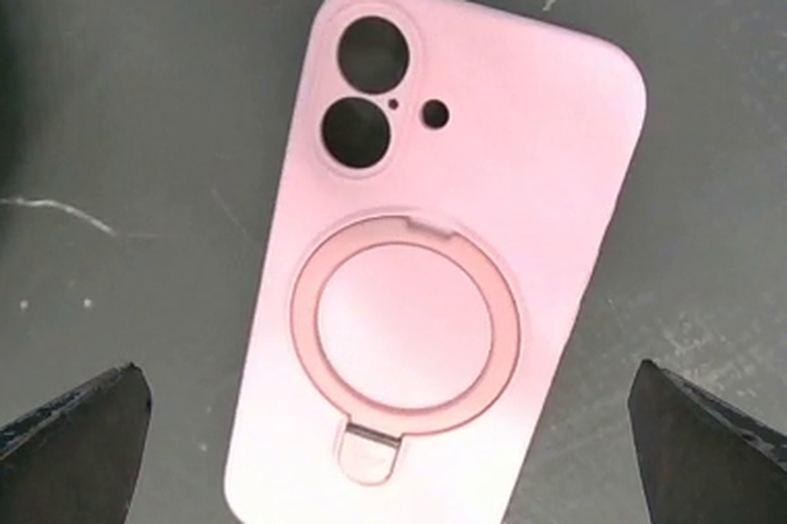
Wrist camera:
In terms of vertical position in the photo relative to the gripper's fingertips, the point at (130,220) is further up.
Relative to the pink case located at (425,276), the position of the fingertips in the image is lower.
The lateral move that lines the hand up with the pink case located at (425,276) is 0.8 centimetres right.
